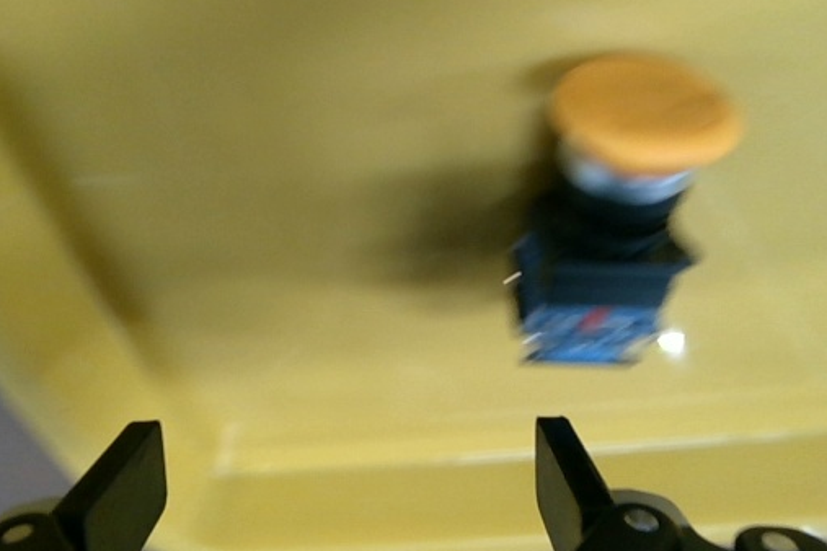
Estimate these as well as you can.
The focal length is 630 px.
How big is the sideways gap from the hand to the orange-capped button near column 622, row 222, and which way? 63 mm right.
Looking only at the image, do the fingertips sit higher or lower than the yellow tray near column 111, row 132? Lower.
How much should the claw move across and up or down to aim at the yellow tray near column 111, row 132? 63 mm left; 77 mm up.
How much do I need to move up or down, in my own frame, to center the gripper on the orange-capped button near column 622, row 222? 56 mm up.
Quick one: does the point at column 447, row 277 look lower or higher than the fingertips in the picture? Higher.
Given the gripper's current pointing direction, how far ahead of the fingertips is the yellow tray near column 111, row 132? About 11 mm.
